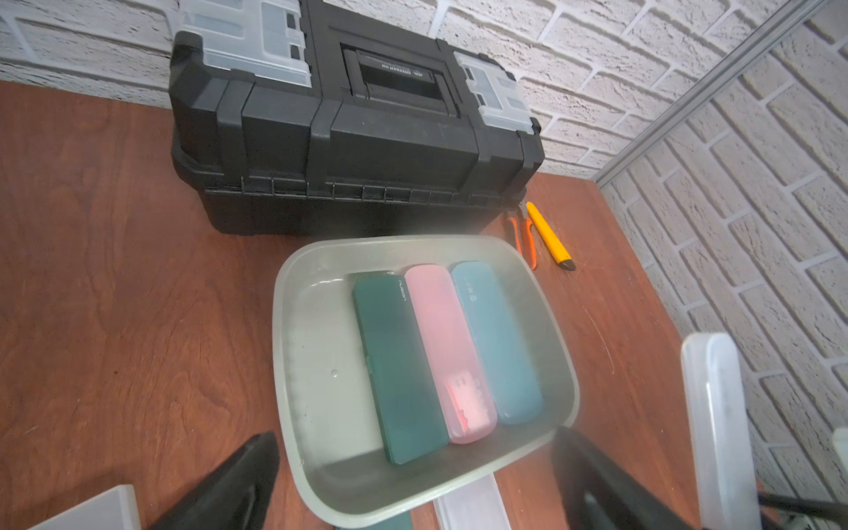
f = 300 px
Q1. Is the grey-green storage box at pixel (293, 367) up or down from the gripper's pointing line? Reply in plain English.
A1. To aim directly at the grey-green storage box at pixel (293, 367), the end effector must shift, in its own frame, down.

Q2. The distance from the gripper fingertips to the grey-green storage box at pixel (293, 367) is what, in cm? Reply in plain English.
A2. Measured at the fingertips, my distance to the grey-green storage box at pixel (293, 367) is 26.4 cm.

